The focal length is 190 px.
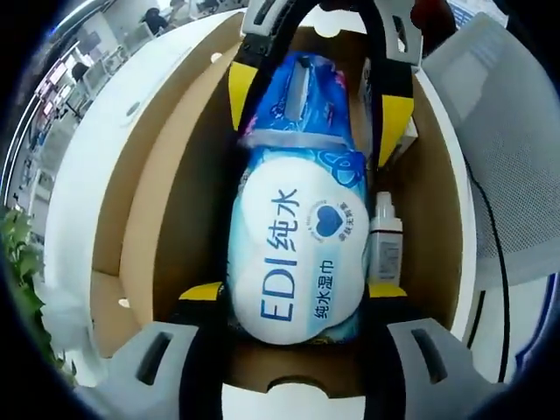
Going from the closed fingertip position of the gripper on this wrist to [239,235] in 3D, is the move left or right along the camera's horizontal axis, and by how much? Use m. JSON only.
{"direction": "left", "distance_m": 0.026}

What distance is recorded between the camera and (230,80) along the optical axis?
0.10m

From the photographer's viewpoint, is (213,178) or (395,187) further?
(395,187)

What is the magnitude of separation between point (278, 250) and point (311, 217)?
0.03m

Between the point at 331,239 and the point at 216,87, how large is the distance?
122 millimetres

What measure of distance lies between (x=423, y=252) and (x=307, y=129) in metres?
0.12

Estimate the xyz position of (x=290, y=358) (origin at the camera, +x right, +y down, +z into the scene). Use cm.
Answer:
(0.2, 9.1, 8.1)

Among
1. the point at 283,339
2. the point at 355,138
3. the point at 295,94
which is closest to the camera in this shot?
the point at 283,339

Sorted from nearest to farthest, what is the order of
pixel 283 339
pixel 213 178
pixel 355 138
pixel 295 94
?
pixel 283 339
pixel 213 178
pixel 295 94
pixel 355 138

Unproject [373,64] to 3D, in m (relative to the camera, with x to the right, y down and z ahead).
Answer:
(0.048, -0.079, 0.075)

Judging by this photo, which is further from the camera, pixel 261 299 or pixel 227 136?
pixel 227 136

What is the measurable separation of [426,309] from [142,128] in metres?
0.33

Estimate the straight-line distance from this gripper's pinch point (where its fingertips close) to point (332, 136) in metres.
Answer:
0.10

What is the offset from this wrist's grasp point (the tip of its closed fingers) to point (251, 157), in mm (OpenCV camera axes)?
(-24, -84, 8)

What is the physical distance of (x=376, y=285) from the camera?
91mm

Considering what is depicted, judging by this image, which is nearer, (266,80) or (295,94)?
(266,80)

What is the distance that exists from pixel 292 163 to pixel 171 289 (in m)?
0.10

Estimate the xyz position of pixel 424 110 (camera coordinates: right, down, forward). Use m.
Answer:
(0.104, -0.071, 0.100)

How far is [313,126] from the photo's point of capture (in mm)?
125

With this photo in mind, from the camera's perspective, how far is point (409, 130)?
4.45 inches

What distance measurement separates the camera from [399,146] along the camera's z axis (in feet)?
0.41

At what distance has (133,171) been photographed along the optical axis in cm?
16.6

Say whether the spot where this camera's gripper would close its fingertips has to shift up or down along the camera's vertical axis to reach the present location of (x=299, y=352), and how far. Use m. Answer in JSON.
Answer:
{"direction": "down", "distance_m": 0.040}

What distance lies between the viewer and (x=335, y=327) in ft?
0.29

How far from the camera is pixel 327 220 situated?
0.321 ft

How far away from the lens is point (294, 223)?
99mm

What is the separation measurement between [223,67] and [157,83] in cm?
32.5
